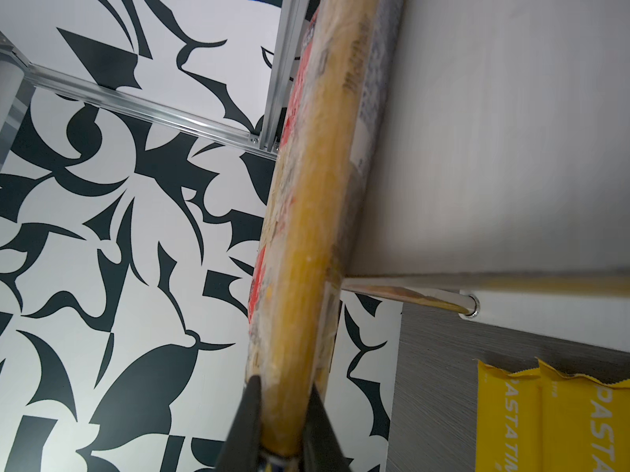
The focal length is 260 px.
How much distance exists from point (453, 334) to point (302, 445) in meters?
0.504

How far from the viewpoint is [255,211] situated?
64.6 cm

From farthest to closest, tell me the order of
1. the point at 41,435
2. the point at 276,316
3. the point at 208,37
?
1. the point at 41,435
2. the point at 208,37
3. the point at 276,316

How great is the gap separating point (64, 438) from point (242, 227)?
20.87 inches

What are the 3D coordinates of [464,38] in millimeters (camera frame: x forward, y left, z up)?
(72, -37, 47)

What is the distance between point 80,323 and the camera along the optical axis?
505 millimetres

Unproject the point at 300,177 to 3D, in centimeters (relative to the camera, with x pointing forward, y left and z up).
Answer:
(7.5, 0.5, 1.5)

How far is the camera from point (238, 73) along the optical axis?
460 mm

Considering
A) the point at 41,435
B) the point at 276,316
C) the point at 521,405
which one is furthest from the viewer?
the point at 41,435

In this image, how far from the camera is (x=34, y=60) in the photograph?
0.500 metres

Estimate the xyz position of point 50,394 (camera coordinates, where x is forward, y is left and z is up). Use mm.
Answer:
(473, 528, -296)

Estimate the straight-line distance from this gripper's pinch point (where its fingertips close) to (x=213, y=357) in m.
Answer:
0.566

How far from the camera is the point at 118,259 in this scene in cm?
54.2

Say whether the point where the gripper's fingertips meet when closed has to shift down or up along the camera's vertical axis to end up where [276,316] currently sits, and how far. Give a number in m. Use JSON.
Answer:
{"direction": "up", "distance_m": 0.031}

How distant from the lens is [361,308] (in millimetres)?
691

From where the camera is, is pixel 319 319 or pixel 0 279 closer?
pixel 319 319

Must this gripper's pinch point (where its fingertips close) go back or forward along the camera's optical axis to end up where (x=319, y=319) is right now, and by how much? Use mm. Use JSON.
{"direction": "back", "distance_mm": 23}

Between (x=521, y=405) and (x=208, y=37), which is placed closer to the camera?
(x=521, y=405)

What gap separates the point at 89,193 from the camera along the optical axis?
541 millimetres

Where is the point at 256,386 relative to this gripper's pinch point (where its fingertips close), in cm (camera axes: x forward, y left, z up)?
(-1.5, 0.9, 0.9)

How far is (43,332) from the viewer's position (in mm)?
483

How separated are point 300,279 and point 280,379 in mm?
25

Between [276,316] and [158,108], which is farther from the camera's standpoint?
[158,108]

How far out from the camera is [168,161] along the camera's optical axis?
0.600 m

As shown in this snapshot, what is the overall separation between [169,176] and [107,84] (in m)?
0.221

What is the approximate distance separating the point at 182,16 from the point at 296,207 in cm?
45.9

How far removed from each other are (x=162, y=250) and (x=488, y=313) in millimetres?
612
